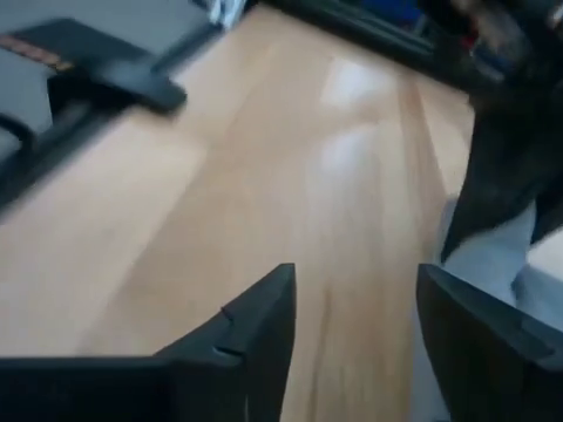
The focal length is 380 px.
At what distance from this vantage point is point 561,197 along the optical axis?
6.10 inches

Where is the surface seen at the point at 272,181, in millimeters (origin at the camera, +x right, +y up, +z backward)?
(-4, 15, -199)

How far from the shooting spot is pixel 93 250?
0.456 ft

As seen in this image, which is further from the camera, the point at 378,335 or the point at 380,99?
the point at 380,99

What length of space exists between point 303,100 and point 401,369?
209mm

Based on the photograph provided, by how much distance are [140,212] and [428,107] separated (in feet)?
1.005

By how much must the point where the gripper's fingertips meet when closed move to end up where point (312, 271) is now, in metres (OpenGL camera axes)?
(-0.009, -0.006, -0.052)

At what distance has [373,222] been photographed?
197 mm

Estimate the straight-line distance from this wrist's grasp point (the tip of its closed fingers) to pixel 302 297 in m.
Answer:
0.045

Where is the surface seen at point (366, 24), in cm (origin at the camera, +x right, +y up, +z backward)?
(10.0, 21.9, -43.8)

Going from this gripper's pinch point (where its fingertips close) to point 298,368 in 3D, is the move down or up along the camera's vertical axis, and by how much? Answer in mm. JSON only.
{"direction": "down", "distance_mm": 33}

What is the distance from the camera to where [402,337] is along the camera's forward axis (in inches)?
5.77

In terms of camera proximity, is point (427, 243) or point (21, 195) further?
point (427, 243)

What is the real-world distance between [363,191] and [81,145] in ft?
0.464

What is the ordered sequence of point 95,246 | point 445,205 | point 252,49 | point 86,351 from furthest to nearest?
point 252,49, point 445,205, point 95,246, point 86,351

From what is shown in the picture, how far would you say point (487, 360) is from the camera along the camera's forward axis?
6.4 cm

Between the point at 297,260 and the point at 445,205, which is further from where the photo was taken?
the point at 445,205

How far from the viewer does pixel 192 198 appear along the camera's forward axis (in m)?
0.172

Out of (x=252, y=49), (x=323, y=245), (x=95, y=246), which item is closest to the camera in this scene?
(x=95, y=246)

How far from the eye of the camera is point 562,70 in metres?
0.133

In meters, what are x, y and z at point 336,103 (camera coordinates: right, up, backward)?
(0.044, 0.085, -0.299)

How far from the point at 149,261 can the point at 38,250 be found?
0.034m

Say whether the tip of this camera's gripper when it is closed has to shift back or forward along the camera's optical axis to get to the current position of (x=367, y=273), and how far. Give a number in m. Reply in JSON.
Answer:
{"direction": "forward", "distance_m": 0.060}

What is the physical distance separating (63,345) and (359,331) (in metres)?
0.096

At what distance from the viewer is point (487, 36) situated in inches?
5.49

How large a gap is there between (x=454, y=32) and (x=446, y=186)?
12.5 cm

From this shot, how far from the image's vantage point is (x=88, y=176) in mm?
165
